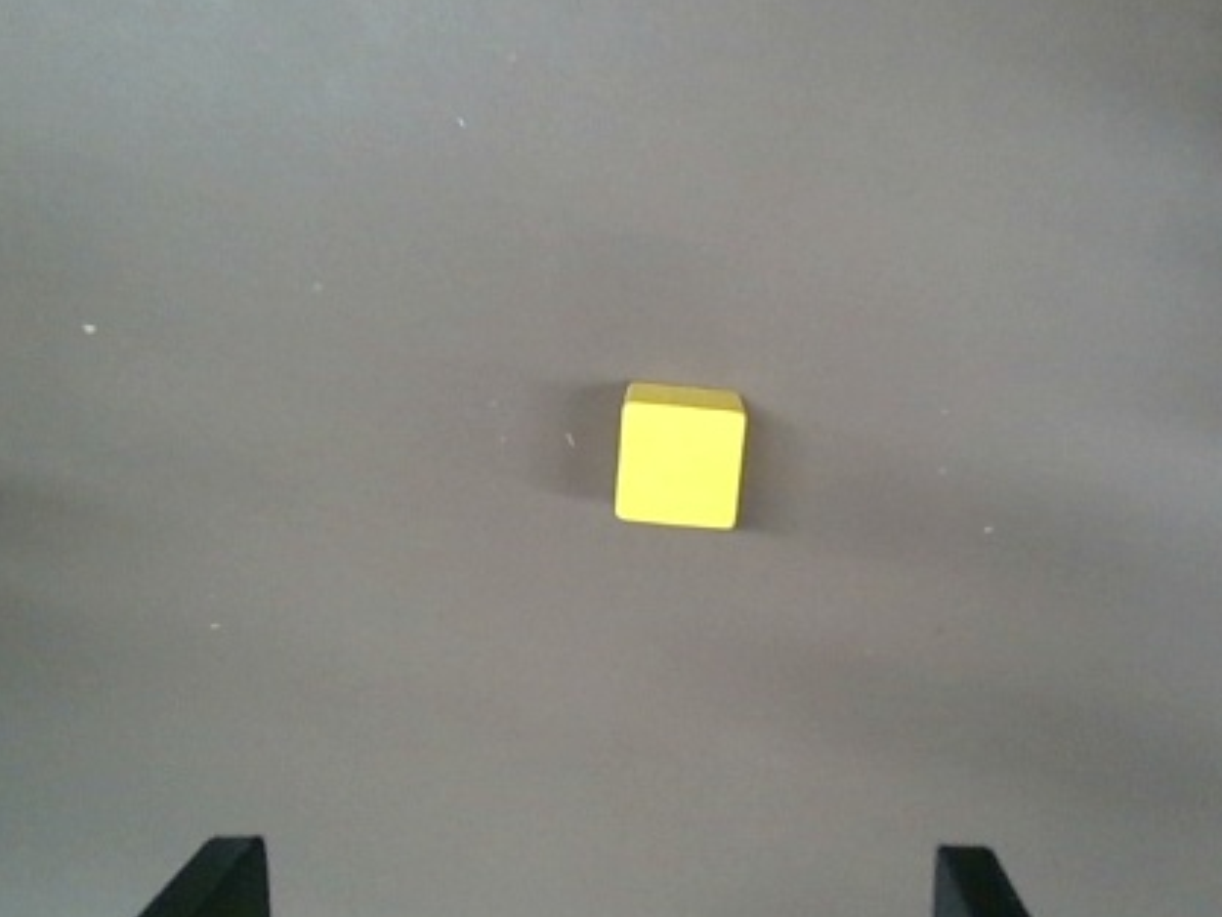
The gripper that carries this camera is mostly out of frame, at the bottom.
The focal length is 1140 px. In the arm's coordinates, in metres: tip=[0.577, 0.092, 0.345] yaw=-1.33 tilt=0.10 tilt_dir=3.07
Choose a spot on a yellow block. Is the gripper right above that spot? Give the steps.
Yellow block: at (684, 435)
Spot straight below the gripper: (674, 456)
Gap right in the picture ≈ 0.003 m
Gap up in the picture ≈ 0.009 m
Picture right, in the arm's axes = (cos(yaw), sin(yaw)) = (cos(-1.33), sin(-1.33)) = (0.238, -0.971)
Picture up, in the arm's axes = (-sin(yaw), cos(yaw)) = (0.971, 0.238)
Move = gap right × picture right + gap up × picture up = 0.003 × (0.238, -0.971) + 0.009 × (0.971, 0.238) = (0.009, -0.001) m
Goal = tip + move = (0.577, 0.092) + (0.009, -0.001) = (0.586, 0.091) m
Length of the move = √(0.009² + (-0.001)²) = 0.009 m
Lined up (within 0.02 m)? 0.009 < 0.02, so yes
